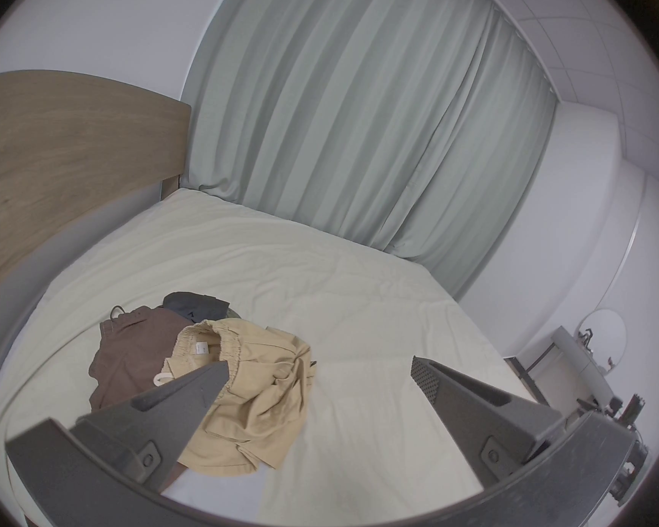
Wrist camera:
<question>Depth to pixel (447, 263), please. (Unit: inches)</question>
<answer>Maybe 68.7 in.</answer>
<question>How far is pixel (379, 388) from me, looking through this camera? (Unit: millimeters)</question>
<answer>455 mm from the camera.</answer>
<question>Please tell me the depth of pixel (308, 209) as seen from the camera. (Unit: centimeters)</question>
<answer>It's 127.4 cm away.</answer>
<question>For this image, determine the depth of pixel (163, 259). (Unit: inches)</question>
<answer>The depth is 18.5 in.</answer>
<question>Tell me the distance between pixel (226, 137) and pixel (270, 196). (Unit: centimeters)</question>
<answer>I'd say 44.1 cm.</answer>
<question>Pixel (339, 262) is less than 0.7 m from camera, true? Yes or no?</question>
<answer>no</answer>
